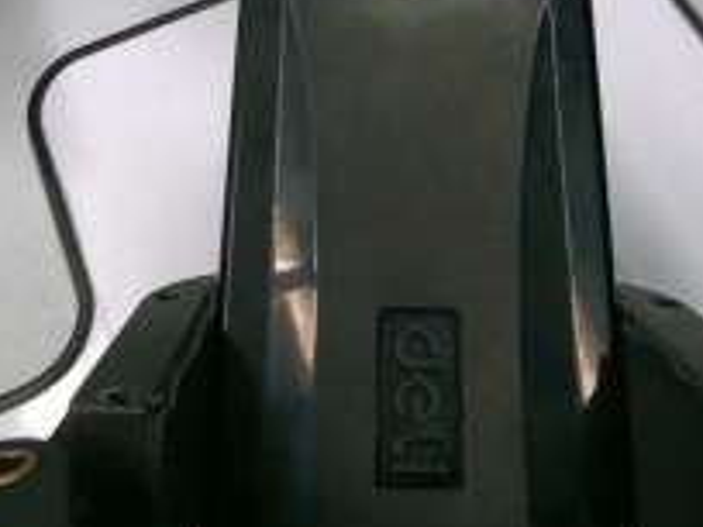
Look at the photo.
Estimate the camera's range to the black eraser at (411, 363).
Roughly 7.8 cm.
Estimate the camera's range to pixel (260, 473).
Roughly 7.5 cm.
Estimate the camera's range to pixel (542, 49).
Roughly 9.2 cm.
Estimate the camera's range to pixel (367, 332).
Roughly 8.0 cm.
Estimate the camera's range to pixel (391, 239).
Roughly 8.3 cm.
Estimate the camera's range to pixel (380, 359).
Roughly 7.9 cm.
